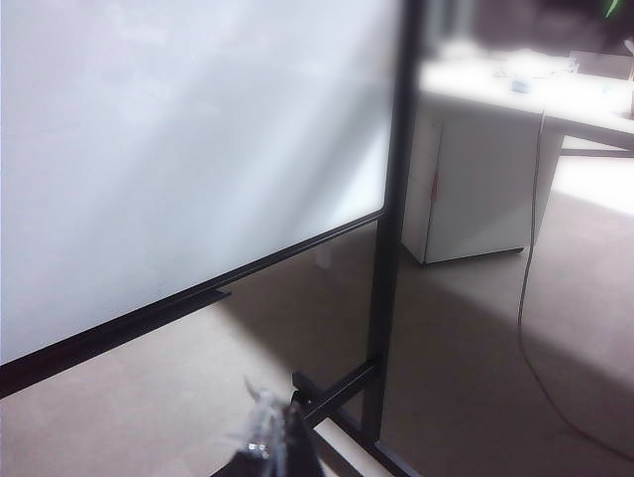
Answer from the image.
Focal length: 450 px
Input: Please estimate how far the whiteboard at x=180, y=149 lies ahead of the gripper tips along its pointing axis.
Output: approximately 36.8 centimeters
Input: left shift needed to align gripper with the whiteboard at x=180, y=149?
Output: yes
